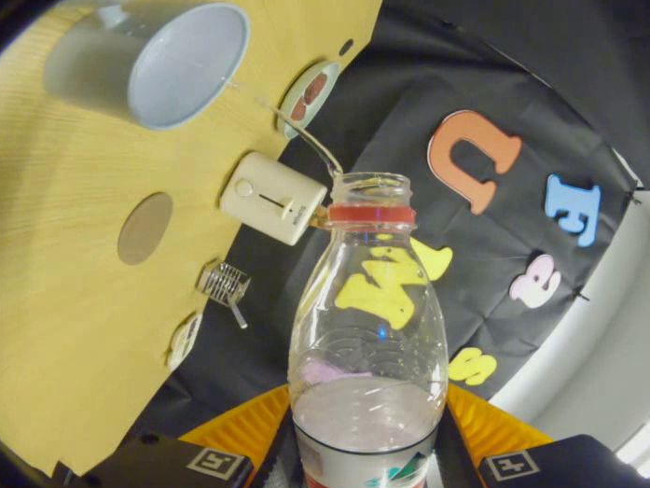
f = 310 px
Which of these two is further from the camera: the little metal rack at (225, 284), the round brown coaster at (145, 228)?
The little metal rack is the farther one.
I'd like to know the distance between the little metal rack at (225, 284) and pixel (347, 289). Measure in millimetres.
Approximately 649 millimetres.
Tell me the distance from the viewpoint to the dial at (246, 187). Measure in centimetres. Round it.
About 50 centimetres from the camera.
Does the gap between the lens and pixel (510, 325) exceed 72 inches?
no
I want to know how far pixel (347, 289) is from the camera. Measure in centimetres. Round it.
About 10 centimetres from the camera.
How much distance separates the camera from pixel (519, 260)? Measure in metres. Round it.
I'd estimate 0.99 metres.
